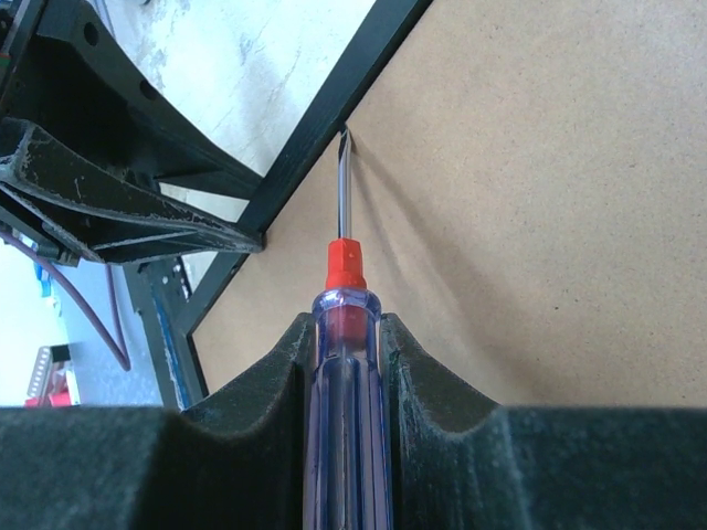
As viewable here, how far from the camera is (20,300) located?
105.87 inches

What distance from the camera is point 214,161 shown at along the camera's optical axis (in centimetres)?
23.3

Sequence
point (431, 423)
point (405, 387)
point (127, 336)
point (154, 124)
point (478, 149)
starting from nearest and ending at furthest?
point (431, 423) < point (405, 387) < point (478, 149) < point (154, 124) < point (127, 336)

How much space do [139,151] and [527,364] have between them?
0.639 ft

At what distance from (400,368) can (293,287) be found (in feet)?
0.489

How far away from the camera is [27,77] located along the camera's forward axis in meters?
0.170

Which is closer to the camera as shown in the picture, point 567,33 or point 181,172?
point 567,33

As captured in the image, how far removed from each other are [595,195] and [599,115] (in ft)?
0.071

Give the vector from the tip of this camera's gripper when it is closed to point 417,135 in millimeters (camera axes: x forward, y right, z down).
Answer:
(28, 25, -65)

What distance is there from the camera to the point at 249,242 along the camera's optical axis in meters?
0.244

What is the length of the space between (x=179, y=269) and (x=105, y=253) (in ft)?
0.555

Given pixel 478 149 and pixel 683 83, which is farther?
pixel 478 149

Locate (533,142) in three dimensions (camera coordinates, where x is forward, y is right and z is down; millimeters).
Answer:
(143, 54, -36)

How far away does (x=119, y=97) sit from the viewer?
0.196m

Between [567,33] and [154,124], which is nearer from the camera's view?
[567,33]

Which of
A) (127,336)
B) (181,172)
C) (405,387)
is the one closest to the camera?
(405,387)

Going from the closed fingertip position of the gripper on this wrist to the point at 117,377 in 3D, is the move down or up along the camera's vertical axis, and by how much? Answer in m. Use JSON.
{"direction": "down", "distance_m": 0.117}

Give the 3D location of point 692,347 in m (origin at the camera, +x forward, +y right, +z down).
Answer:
(0.114, 0.082, 0.020)

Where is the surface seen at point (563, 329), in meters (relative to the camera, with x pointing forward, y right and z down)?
(0.138, 0.061, 0.019)

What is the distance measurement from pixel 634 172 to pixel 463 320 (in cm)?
6.9

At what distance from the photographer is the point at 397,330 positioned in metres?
0.123

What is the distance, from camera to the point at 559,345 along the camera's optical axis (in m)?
0.139

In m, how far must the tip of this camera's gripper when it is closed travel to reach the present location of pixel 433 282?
0.040

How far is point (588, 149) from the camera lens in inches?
5.16

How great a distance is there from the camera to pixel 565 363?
0.452 ft

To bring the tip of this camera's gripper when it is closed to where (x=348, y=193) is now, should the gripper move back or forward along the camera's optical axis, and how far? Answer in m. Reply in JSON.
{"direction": "forward", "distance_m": 0.041}

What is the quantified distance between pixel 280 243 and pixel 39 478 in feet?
0.717
